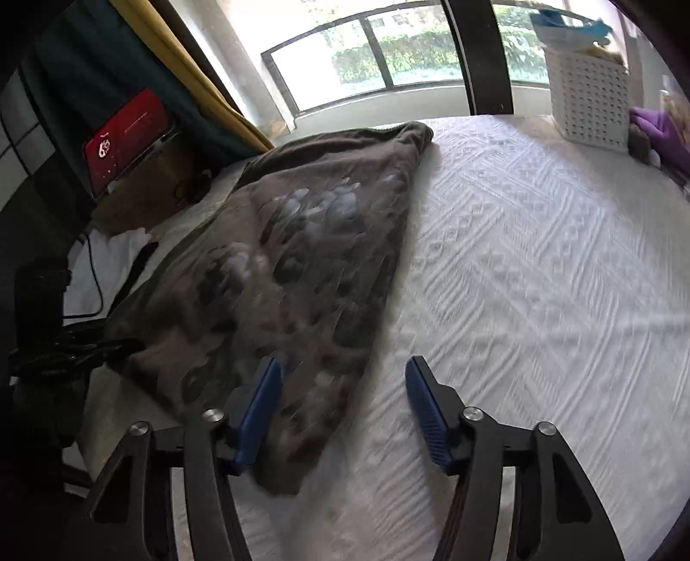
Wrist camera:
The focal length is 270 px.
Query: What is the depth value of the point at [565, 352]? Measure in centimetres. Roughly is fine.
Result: 9
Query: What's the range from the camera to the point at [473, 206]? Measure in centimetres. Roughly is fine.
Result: 17
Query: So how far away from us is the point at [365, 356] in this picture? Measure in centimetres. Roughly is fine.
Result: 13
